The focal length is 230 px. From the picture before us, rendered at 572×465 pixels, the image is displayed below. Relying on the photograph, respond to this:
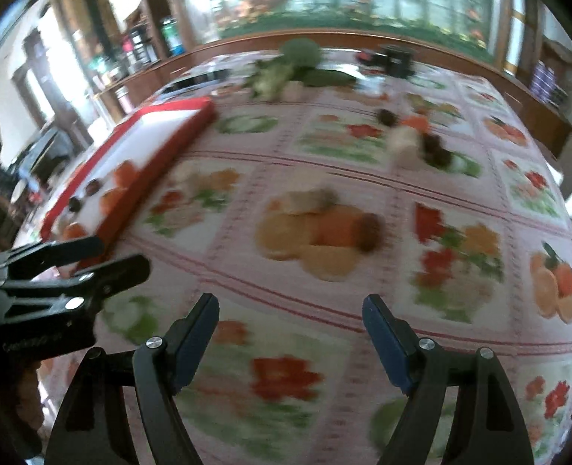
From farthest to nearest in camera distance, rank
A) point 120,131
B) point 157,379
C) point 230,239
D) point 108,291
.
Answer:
point 120,131 > point 230,239 > point 108,291 > point 157,379

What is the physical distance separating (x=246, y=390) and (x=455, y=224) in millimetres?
194

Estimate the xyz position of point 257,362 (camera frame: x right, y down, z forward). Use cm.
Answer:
(-1.7, 7.8, 12.2)

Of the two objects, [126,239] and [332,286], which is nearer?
[332,286]

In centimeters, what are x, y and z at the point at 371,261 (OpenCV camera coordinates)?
(5.7, 1.9, 14.6)

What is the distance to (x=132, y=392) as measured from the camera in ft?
0.359

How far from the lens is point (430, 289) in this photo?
128 millimetres

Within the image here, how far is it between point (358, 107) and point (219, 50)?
1247mm

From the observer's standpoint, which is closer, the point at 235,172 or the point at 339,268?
the point at 339,268

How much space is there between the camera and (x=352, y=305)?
13.3cm

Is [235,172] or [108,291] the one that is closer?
[108,291]

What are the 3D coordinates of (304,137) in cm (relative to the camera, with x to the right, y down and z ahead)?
(1.9, -9.9, 22.7)

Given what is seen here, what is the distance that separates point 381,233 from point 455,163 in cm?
13.4

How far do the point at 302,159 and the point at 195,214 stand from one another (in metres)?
0.109

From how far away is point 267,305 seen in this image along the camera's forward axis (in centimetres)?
14.1

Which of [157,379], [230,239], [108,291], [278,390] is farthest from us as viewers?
[230,239]

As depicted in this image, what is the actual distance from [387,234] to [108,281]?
178 mm

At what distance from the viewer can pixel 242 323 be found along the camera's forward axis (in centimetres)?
13.7

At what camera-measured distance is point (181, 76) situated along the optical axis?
481 mm

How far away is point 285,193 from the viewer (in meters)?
0.188

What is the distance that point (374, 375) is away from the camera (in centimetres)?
10.8

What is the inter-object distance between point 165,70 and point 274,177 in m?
1.487

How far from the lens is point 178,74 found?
1.095m
